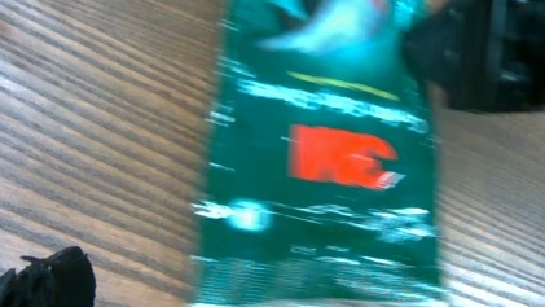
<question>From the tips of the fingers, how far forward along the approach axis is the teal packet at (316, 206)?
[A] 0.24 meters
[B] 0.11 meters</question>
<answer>B</answer>
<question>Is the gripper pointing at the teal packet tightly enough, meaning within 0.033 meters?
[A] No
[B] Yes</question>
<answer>A</answer>
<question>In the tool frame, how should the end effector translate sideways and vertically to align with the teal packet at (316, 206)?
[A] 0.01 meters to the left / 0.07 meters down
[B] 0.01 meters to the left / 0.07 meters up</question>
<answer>A</answer>
